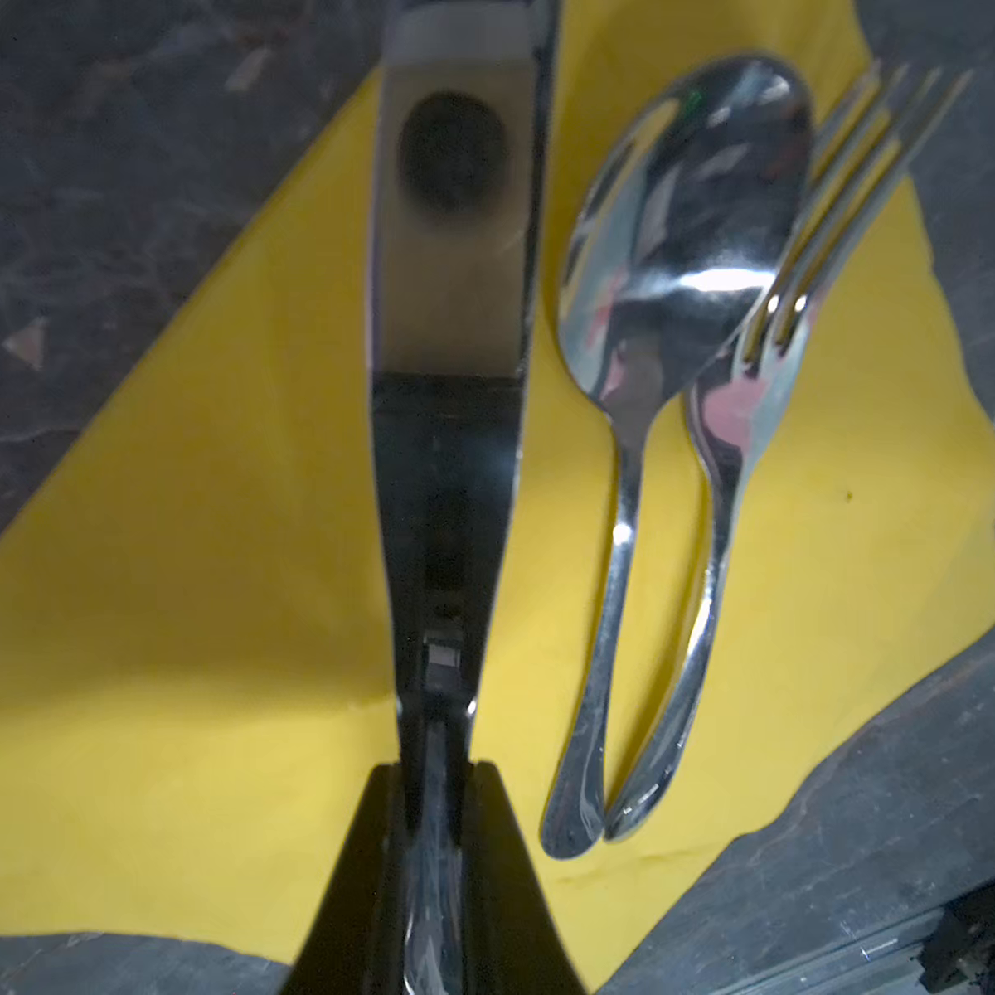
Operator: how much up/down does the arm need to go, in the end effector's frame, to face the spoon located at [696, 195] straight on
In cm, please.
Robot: 8.6 up
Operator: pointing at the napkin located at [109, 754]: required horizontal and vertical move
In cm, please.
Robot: 5.7 left and 0.2 up
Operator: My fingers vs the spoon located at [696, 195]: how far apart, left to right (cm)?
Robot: 3.4 right
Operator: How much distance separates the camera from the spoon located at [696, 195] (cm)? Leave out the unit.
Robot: 6.9
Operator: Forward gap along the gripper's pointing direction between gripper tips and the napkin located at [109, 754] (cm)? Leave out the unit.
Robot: 0.8
